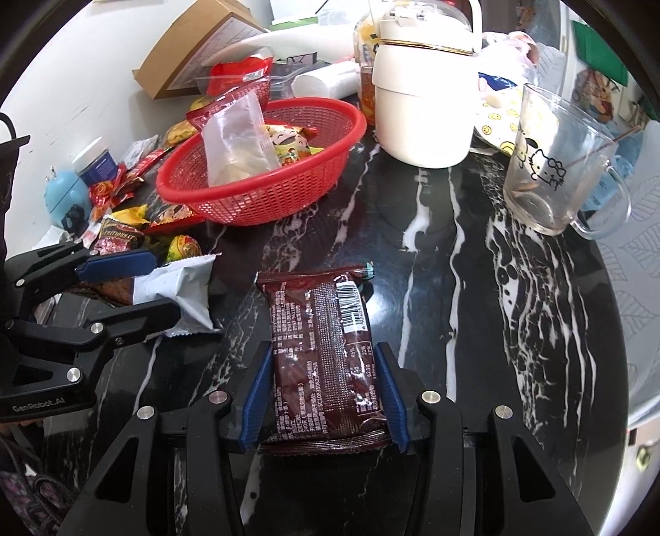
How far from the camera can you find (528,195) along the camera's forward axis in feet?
0.465

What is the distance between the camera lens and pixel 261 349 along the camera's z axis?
0.107 meters

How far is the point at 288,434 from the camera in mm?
90

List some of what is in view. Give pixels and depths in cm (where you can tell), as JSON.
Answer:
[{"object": "cream kettle", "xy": [425, 90], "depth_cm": 14.0}, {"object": "black marble table", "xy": [453, 288], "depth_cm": 14.1}, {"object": "brown wrapper", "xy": [325, 351], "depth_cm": 10.6}, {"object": "glass mug", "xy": [556, 164]}, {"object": "white wall", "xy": [62, 83]}]

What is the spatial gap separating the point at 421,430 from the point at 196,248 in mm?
176

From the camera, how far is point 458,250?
15.7 cm

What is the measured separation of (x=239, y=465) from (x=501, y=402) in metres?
0.142

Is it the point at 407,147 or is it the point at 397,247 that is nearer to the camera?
the point at 397,247

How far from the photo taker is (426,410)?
0.070m

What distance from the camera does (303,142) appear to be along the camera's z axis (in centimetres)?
17.1

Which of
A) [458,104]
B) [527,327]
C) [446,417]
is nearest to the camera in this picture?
[446,417]

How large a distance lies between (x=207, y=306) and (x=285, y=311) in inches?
2.25

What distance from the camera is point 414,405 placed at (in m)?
0.073

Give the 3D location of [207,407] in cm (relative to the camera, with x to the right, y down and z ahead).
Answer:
(-3.8, 4.1, 6.9)

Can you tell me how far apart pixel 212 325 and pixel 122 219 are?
0.165 meters

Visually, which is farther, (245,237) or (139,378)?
(245,237)

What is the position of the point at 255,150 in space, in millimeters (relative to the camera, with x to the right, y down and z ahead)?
(-52, -98, 166)

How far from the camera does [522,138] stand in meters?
0.122
